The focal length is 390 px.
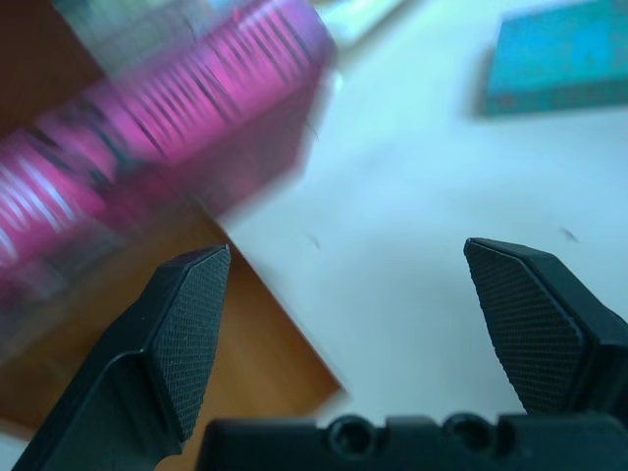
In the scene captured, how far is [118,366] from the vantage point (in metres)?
0.06

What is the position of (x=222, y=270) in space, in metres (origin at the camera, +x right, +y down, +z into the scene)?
(-0.024, 0.009, 0.103)

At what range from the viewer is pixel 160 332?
0.07 m

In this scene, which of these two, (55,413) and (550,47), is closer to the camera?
(55,413)

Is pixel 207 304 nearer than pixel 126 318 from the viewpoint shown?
No

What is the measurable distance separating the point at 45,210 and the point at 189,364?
73mm

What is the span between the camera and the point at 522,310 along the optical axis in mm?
78

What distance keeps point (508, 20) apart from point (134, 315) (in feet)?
1.80

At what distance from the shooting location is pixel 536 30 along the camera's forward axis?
0.42 m

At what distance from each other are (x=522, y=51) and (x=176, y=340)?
0.47 m

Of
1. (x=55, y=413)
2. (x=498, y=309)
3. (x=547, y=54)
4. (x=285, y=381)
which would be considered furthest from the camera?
(x=547, y=54)

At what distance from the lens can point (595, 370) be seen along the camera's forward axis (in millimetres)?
62

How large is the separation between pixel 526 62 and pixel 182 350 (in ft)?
1.48

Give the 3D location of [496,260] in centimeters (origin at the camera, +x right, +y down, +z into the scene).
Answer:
(4.3, 0.6, 9.1)

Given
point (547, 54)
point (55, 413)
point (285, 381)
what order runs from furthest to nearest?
point (547, 54), point (285, 381), point (55, 413)

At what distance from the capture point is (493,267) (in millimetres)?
92

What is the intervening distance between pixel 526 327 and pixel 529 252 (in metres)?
0.02

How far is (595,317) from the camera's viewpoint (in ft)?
0.21

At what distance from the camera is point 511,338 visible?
8.3 cm

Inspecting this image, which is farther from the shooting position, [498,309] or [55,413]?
[498,309]

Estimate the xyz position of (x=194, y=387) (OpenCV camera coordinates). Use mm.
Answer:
(-24, 31, 79)

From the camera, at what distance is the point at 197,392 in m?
0.08
